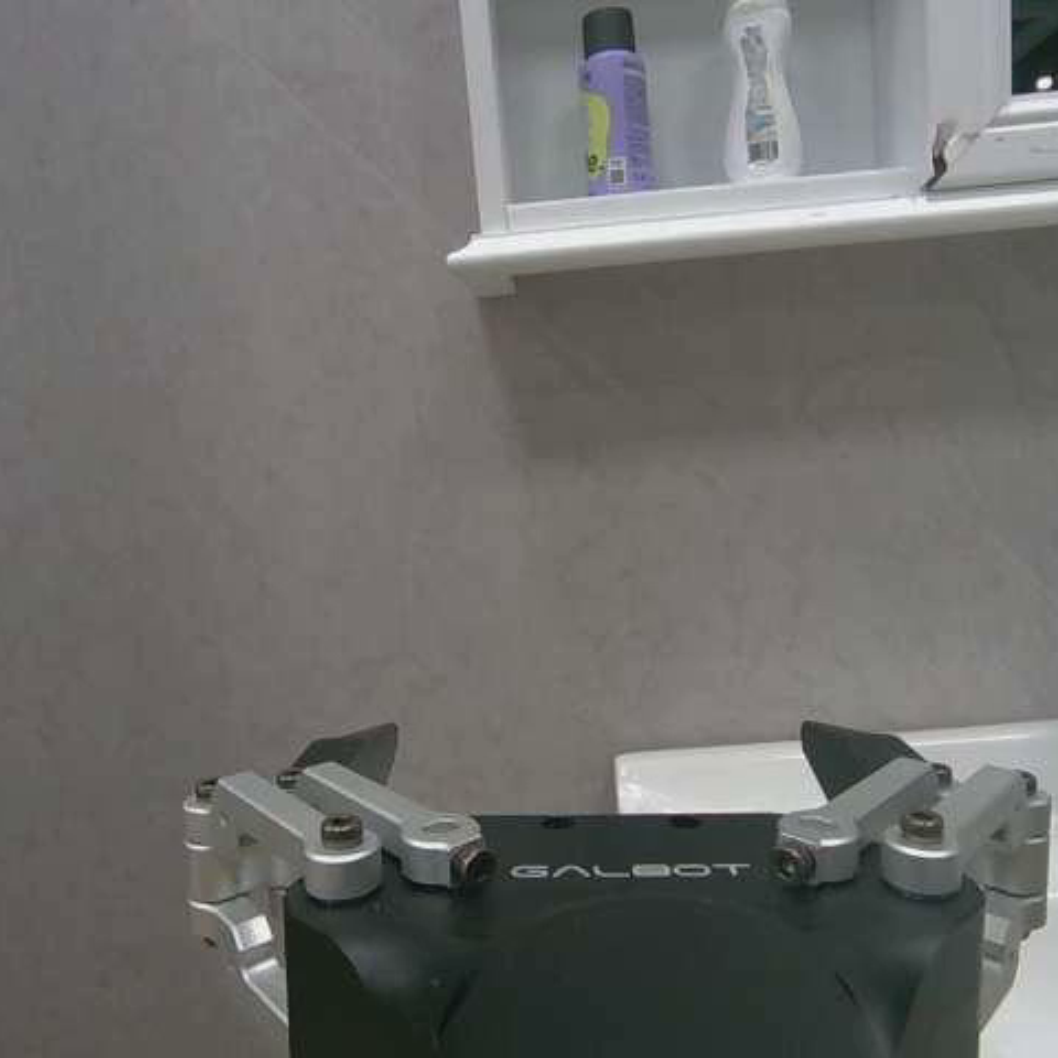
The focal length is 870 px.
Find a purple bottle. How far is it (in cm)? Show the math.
Location: (613, 100)
Edges: (585, 103), (647, 97)
Size in the image = √((647 − 585)² + (103 − 97)²) = 62 px
Real size ≈ 4.0 cm
Distance = focal length × real size ÷ size in the image = 870 × 4.0 ÷ 62 = 56.1 cm
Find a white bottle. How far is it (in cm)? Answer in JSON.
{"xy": [763, 93], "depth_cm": 54.6}
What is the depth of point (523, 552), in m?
0.676
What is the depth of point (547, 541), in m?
0.674
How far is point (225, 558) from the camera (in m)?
0.689
